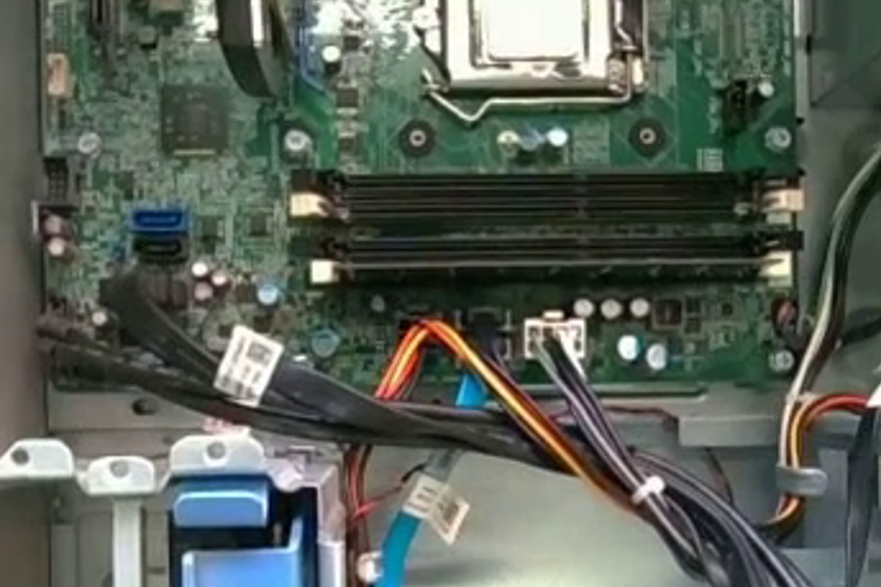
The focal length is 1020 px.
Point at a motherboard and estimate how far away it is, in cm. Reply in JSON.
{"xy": [393, 62], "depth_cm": 32.8}
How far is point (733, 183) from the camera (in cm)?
32.7
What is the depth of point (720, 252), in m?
0.322
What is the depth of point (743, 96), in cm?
32.3
